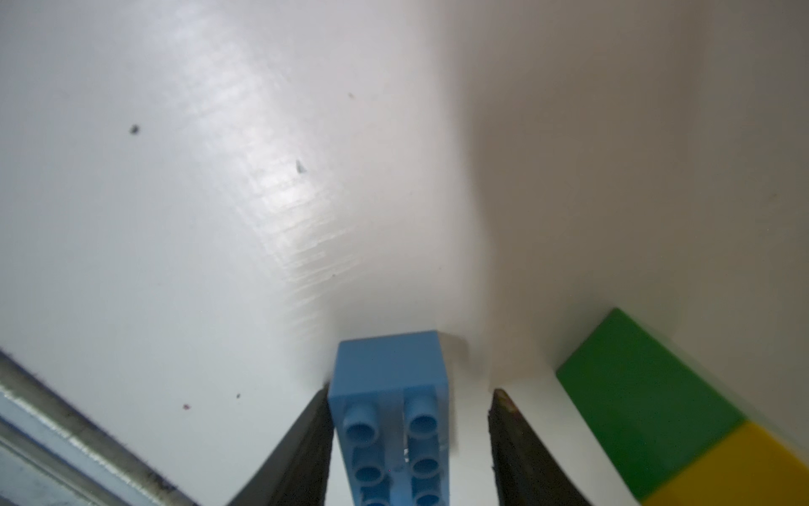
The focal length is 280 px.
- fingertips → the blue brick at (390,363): 2.7 cm.
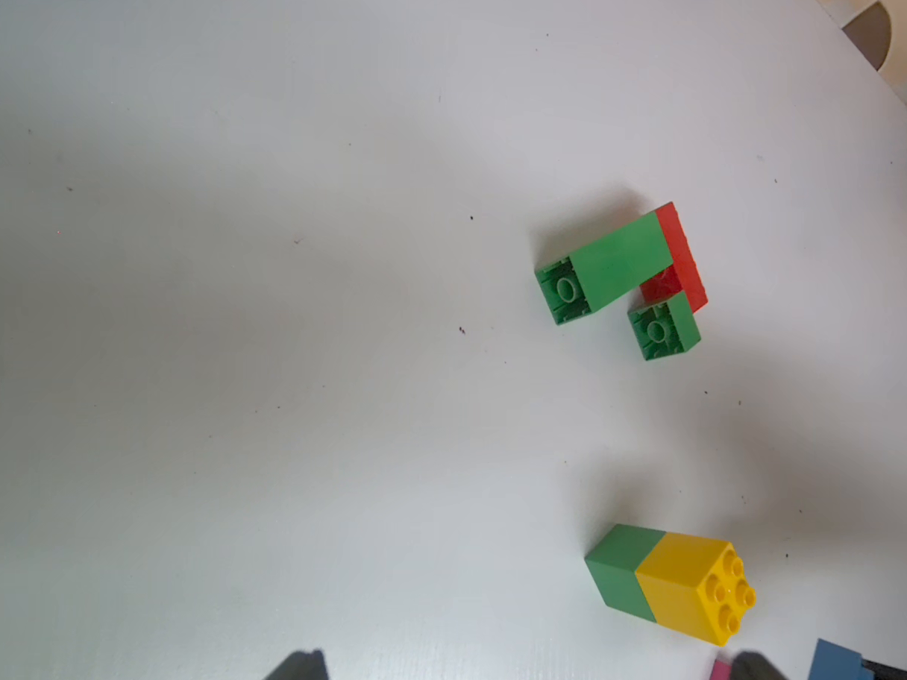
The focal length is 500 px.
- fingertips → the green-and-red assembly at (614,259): 21.5 cm.
